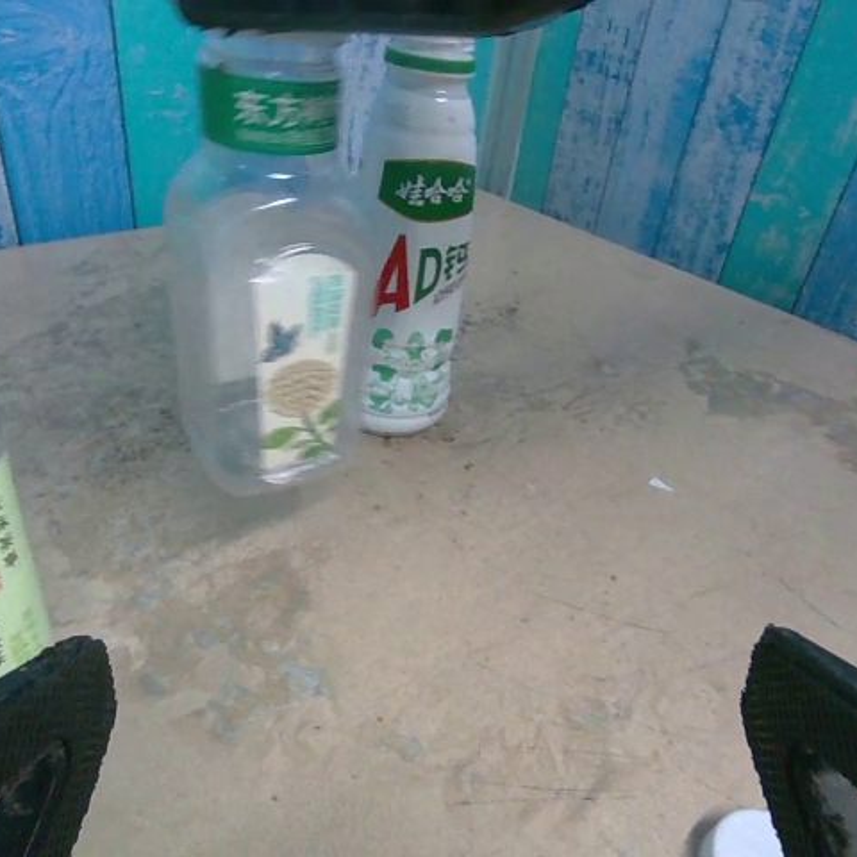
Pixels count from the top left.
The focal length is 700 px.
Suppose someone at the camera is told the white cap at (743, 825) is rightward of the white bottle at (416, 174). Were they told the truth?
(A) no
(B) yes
B

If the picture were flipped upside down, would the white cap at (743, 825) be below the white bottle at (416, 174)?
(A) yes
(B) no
B

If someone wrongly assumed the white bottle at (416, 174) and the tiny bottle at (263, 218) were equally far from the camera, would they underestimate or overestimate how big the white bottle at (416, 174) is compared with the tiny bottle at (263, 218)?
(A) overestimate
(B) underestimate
B

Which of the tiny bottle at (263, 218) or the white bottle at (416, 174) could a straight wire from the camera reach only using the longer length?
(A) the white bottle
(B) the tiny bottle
A

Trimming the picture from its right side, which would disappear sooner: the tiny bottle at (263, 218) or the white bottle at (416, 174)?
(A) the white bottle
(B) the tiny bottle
A

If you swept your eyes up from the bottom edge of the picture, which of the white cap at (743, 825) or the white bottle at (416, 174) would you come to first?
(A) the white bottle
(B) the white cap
B

